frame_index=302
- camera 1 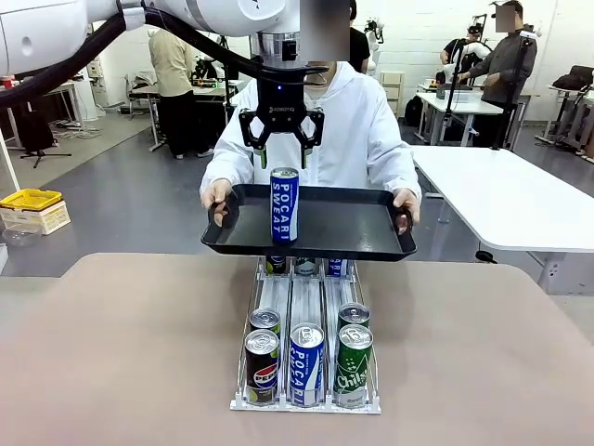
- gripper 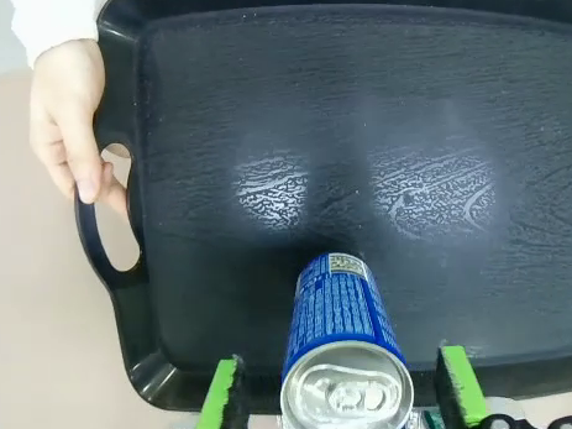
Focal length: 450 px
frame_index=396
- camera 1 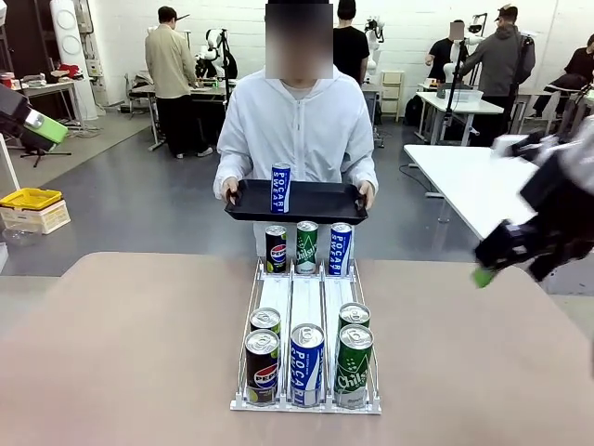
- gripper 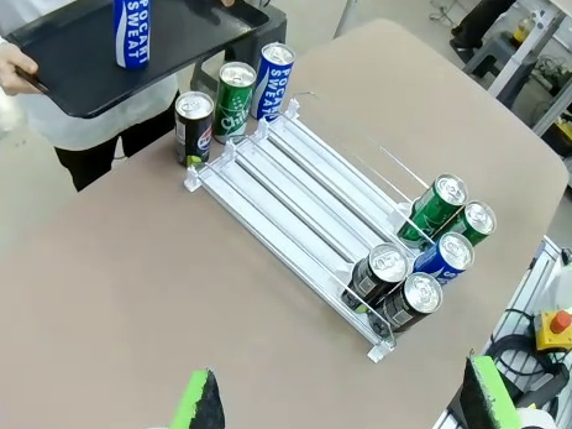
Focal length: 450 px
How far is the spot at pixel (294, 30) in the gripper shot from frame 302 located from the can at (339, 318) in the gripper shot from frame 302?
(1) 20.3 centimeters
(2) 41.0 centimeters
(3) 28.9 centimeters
1
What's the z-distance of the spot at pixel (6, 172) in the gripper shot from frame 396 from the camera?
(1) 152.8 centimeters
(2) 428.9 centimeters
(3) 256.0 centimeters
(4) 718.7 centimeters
1
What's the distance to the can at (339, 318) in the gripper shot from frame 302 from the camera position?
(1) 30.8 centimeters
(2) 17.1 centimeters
2
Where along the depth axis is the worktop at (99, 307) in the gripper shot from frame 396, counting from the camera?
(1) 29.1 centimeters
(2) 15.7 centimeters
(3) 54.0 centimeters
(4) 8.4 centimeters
3
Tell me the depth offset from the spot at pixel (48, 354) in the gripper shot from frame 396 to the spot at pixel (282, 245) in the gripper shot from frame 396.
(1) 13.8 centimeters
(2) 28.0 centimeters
1
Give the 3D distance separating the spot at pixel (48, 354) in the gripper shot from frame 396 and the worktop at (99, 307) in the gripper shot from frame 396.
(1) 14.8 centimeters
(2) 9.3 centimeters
2
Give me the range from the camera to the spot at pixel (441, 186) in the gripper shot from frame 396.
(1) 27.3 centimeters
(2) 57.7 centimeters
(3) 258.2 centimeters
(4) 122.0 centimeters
2
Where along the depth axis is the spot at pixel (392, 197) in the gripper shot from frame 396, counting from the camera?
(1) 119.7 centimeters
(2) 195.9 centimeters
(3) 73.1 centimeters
3
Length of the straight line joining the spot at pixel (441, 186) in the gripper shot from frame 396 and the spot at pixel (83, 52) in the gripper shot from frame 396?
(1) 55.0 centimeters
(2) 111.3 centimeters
1
